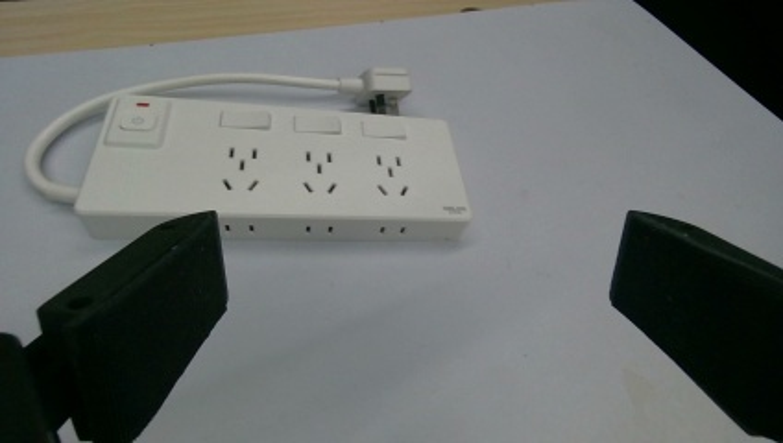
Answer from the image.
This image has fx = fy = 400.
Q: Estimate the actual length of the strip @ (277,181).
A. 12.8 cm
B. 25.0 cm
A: B.
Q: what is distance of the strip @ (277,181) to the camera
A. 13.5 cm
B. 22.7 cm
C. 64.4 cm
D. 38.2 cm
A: B.
